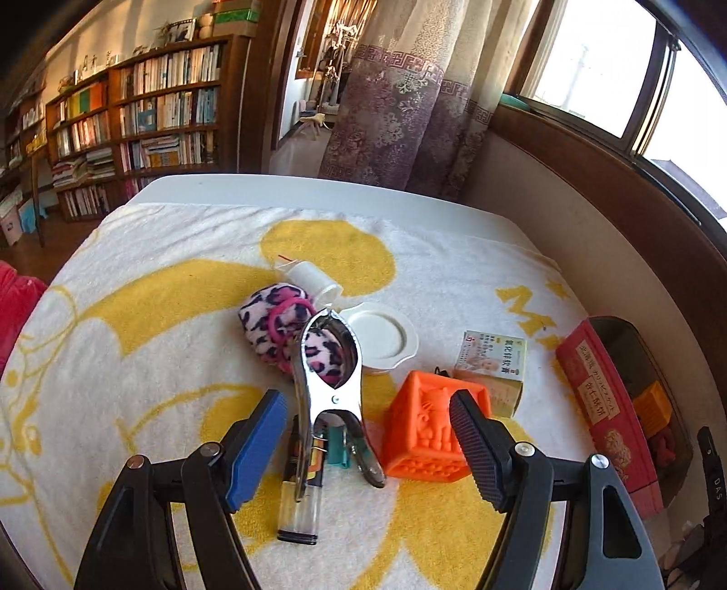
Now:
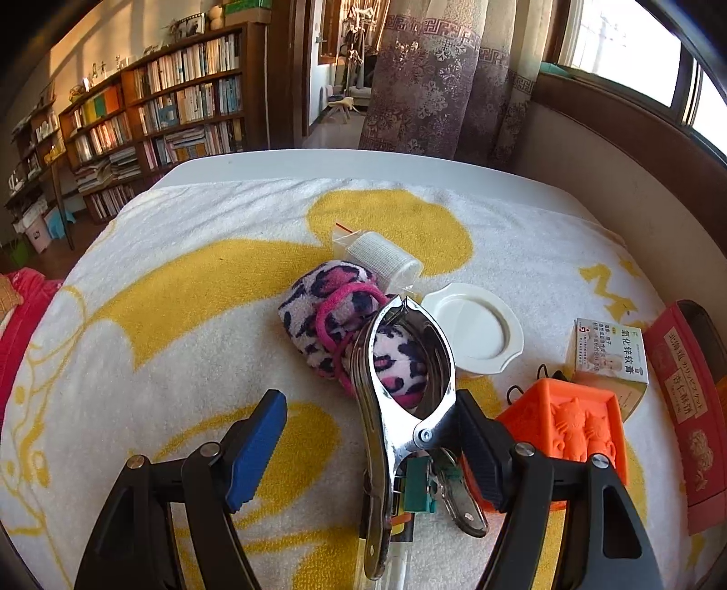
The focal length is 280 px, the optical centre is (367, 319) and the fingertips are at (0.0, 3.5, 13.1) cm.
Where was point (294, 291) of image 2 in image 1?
[253, 298]
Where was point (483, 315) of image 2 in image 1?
[386, 326]
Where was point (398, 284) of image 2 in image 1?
[320, 302]
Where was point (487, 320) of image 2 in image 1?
[390, 330]
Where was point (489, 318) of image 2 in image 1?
[391, 329]
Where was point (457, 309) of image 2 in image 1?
[365, 322]
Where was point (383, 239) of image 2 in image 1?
[314, 267]
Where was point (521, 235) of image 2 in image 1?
[444, 261]
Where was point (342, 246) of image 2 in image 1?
[282, 272]
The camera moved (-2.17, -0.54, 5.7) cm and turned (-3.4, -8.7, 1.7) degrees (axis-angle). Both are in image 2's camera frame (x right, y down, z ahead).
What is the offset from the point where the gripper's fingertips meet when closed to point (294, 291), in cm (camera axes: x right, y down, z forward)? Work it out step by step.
Match in image 1: (253, 298)
Lens distortion: small
With the camera's turn undone = (253, 298) rotated by (3.4, 8.7, -1.7) degrees = (299, 285)
Parallax in y = 285 - 291 = -6 px, too small to triangulate
Depth ≈ 14.1 cm
Right of the camera ≈ -3.8 cm
Down from the camera ≈ -1.5 cm
Offset = (right, down, depth) - fingertips = (-3.8, -1.5, 14.1) - (0.0, 3.5, 13.1) = (-3.8, -5.0, 1.0) cm
Between the fingers? no
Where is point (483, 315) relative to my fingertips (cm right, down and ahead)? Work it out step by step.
Match in image 1: (386, 326)
Lens distortion: too large to triangulate
Depth ≈ 16.0 cm
Right of the camera ≈ 7.1 cm
Down from the camera ≈ -0.3 cm
Offset = (right, down, depth) - fingertips = (7.1, -0.3, 16.0) - (0.0, 3.5, 13.1) = (7.1, -3.8, 2.9) cm
Between the fingers? no
